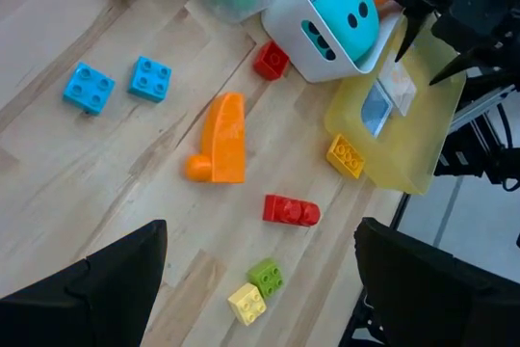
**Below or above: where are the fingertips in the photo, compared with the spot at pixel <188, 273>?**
The fingertips appear above the spot at pixel <188, 273> in the photo.

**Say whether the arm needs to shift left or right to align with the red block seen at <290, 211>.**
With the gripper as reference, the red block seen at <290, 211> sits to the right.

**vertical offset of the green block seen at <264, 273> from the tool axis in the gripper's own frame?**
The up/down offset of the green block seen at <264, 273> from the tool axis, in the gripper frame, is 17.0 cm down.

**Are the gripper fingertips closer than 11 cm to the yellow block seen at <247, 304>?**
No.

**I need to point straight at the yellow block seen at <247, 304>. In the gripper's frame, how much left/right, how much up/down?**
Aligning the claw with the yellow block seen at <247, 304> in the gripper's frame takes 0.6 cm right and 19.4 cm down.

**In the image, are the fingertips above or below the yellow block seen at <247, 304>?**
In the image, the fingertips are above the yellow block seen at <247, 304>.

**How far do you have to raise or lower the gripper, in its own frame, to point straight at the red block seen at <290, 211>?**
The up/down offset of the red block seen at <290, 211> from the tool axis, in the gripper's frame, is 10.4 cm down.

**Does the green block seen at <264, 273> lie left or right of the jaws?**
Measured against the claw, the green block seen at <264, 273> lies right.

